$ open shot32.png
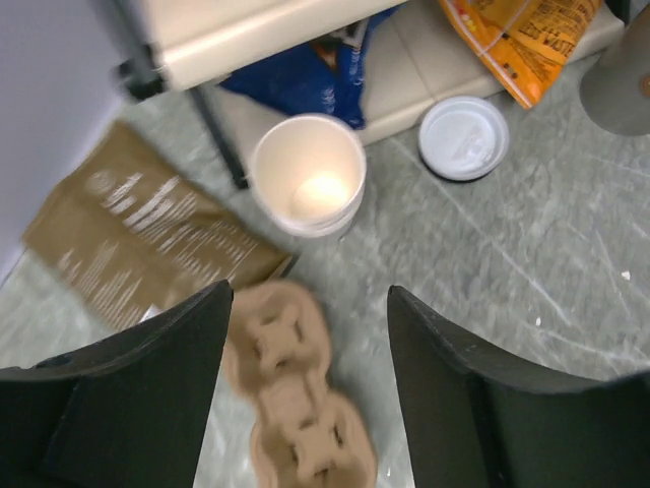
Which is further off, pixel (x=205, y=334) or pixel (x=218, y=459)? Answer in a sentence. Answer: That's pixel (x=218, y=459).
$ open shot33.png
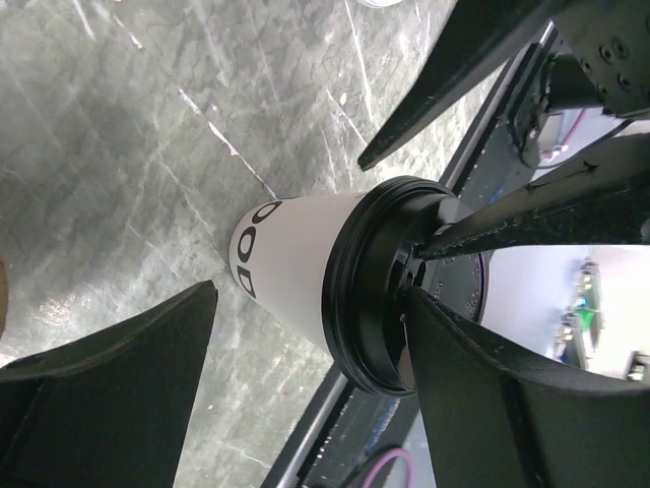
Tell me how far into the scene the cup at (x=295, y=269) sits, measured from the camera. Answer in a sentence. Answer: The cup at (x=295, y=269) sits about 165 mm away.
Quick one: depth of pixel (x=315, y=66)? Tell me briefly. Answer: About 247 mm from the camera.
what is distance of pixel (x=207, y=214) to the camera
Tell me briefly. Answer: 216 mm.
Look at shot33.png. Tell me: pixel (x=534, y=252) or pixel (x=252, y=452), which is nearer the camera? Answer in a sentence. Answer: Pixel (x=252, y=452) sits closer.
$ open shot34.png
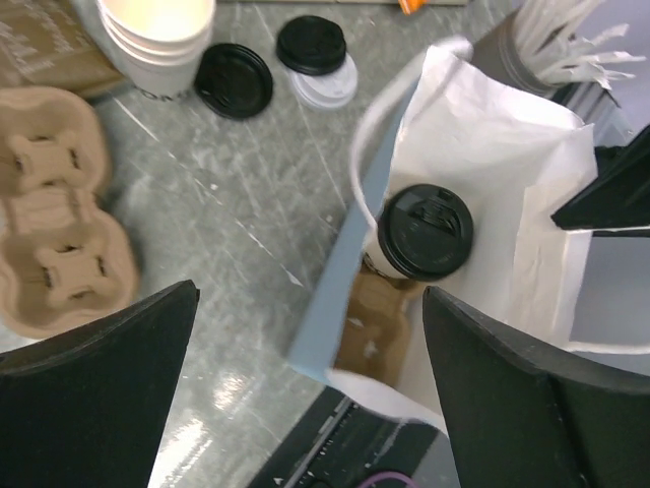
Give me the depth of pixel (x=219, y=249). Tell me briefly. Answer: 444 mm, roughly.
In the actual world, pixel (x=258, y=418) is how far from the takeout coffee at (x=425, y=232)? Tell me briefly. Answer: Close to 280 mm.
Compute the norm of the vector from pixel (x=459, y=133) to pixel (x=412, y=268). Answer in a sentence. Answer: They're about 108 mm apart.
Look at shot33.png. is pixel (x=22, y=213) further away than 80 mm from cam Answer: Yes
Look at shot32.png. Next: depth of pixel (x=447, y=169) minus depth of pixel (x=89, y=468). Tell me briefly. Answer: About 361 mm further away.
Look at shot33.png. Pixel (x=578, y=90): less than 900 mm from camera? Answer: Yes
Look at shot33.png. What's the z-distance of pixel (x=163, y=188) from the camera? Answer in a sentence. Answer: It's roughly 197 mm from the lens.
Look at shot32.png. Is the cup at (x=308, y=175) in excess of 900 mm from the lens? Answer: No
